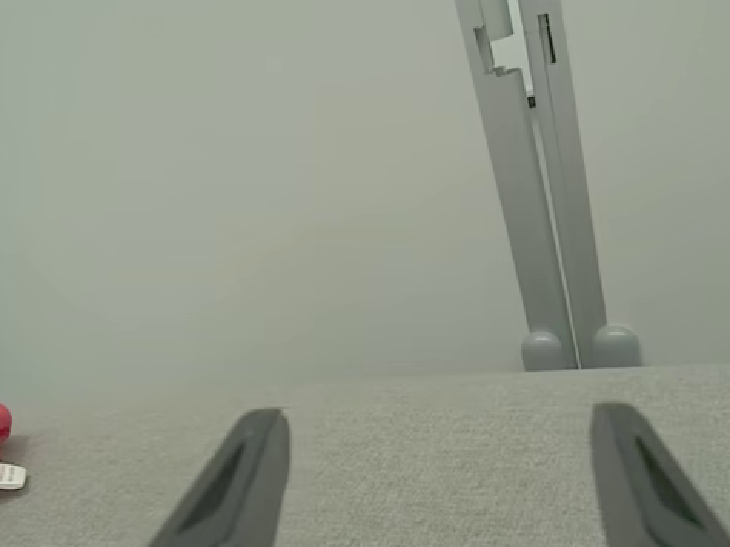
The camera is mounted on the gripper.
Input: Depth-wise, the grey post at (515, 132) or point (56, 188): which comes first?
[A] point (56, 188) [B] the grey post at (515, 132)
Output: B
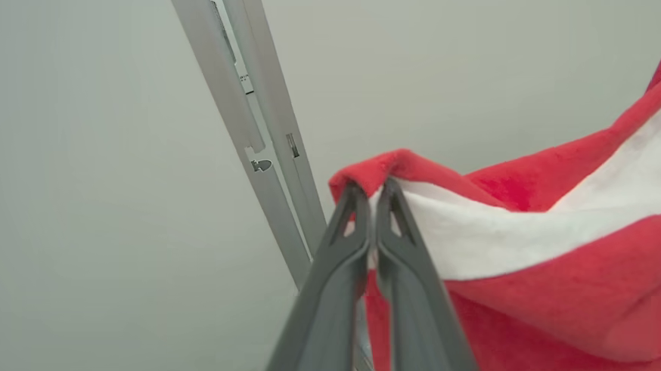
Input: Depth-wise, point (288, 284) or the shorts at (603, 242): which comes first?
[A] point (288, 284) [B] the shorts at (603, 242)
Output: B
